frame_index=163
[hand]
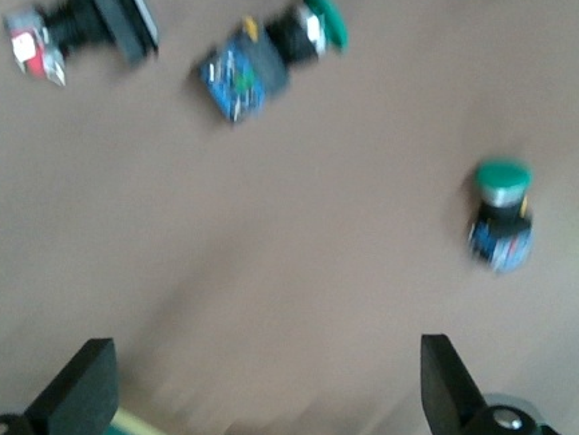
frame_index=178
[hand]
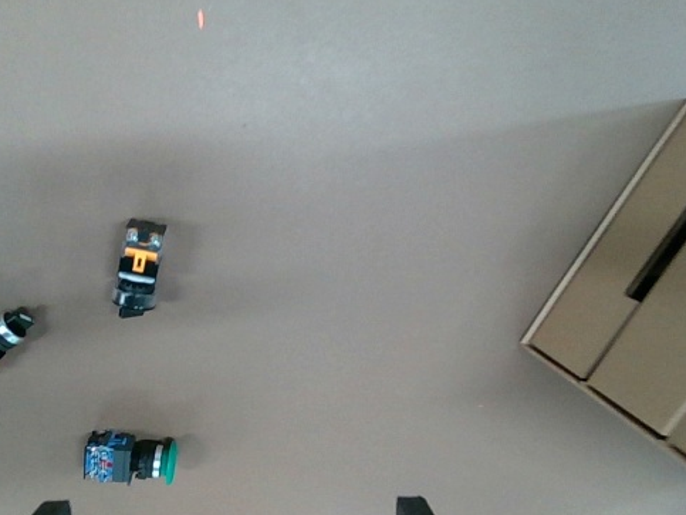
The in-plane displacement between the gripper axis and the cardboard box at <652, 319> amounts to 28.5 centimeters to the right and 2.4 centimeters up.
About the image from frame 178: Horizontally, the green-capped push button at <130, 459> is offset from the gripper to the left.
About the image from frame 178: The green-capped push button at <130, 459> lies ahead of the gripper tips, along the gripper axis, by 30.2 centimeters.
